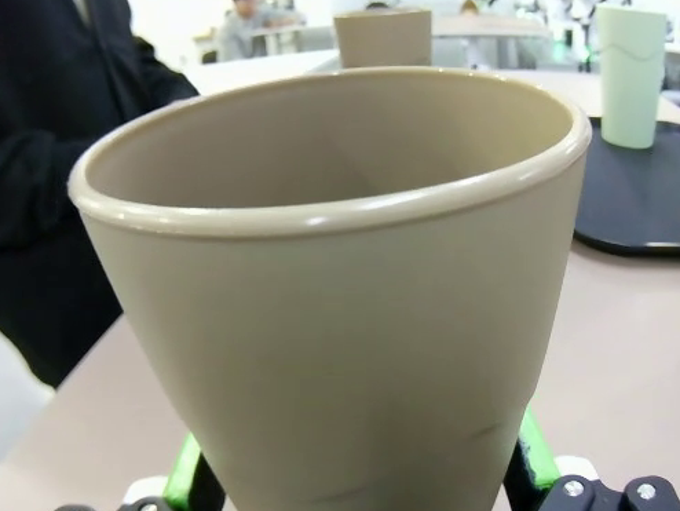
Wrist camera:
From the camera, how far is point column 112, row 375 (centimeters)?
27.1
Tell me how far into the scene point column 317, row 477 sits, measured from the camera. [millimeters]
71
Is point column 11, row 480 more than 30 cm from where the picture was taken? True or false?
false
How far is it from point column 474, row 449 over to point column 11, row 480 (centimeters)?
24.1
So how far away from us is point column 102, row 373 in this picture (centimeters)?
27.2
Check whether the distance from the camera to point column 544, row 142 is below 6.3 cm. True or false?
false
